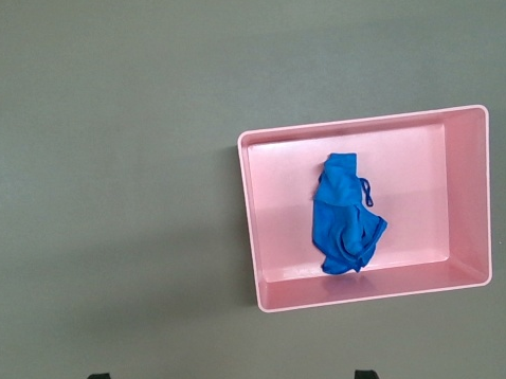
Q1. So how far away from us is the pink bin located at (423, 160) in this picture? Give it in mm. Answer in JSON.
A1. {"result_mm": 623}

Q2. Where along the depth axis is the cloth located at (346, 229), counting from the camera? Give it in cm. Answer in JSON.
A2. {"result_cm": 58.8}

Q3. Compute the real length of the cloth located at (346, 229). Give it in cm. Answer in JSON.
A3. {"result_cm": 17.3}

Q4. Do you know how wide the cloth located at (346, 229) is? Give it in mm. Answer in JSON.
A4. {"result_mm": 93}

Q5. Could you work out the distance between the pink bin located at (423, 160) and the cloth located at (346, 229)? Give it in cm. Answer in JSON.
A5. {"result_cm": 16.8}

